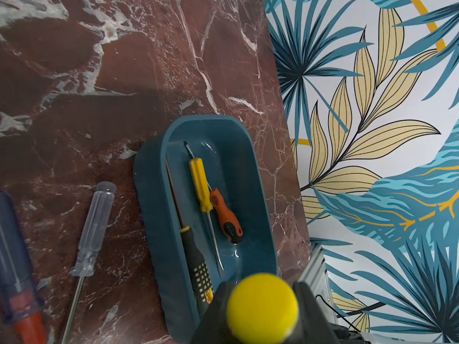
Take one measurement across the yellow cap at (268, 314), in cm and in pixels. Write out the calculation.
True size ≈ 1.9 cm
Edges: (230, 295), (294, 327)
Size in pixels = √((294 - 230)² + (327 - 295)²) = 72 px
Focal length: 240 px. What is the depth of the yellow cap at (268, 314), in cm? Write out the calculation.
Distance from the camera = focal length × true size / size in pixels = 240 × 1.9 / 72 = 6.3 cm
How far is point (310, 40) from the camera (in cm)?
67.7
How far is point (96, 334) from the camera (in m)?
0.208
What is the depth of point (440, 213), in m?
0.566
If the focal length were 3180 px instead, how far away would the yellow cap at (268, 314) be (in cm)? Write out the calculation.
Distance from the camera = focal length × true size / size in pixels = 3180 × 1.9 / 72 = 83.9 cm
